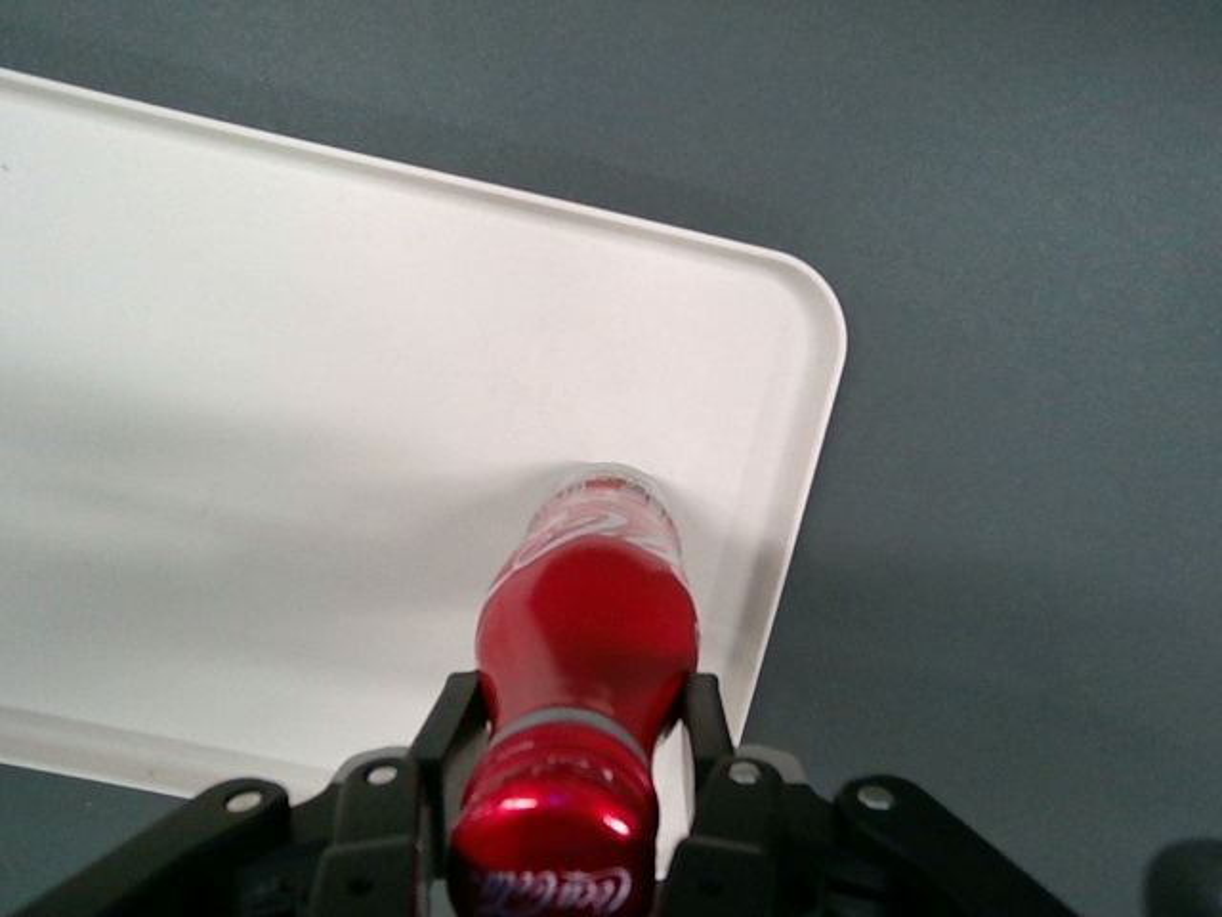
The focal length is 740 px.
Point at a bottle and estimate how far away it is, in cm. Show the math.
Position in the image: (587, 640)
Endpoints: (481, 683), (673, 707)
Span in pixels = √((673 − 481)² + (707 − 683)²) = 193 px
Physical span ≈ 3.8 cm
Distance from the camera = focal length × physical span ÷ span in pixels = 740 × 3.8 ÷ 193 = 14.6 cm
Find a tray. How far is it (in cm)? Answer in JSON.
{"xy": [302, 371], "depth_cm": 28.5}
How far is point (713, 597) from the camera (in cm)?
30.4
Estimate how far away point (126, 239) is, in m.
0.275
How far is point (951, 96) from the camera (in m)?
0.274
